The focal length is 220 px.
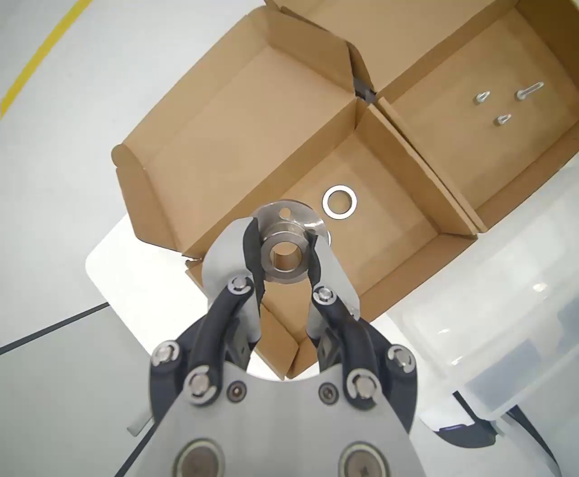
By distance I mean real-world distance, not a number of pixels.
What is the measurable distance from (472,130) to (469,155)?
0.120ft

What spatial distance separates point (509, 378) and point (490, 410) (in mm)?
62

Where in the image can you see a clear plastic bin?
[520,288]

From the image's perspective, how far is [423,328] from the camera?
1.092ft

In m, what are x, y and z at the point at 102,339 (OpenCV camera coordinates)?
(-0.510, 0.279, 0.583)

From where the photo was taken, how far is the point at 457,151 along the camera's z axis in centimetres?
30.2

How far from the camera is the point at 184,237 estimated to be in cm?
30.6

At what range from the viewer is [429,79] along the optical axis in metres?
0.295

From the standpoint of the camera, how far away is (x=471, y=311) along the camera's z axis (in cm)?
32.2

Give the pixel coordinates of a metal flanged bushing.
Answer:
(282, 255)

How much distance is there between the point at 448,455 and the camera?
3.401 ft

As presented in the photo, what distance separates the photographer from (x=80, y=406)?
444 mm

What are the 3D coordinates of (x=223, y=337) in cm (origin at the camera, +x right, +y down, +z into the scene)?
(-1.9, 3.2, 7.2)

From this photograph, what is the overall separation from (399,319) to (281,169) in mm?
292

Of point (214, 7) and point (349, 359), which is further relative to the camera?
point (214, 7)

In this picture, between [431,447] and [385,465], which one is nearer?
[385,465]

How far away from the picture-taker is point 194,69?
351 millimetres

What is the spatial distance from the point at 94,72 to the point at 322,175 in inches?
60.26

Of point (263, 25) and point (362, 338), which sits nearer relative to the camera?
point (362, 338)
